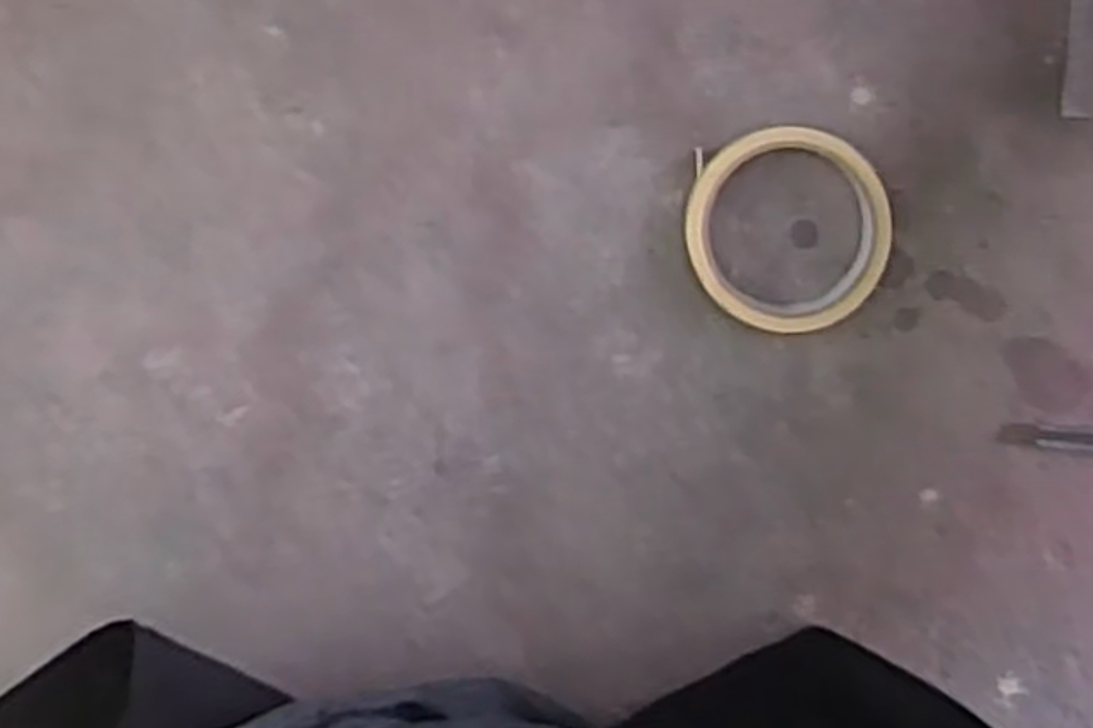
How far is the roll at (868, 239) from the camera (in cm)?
55.9
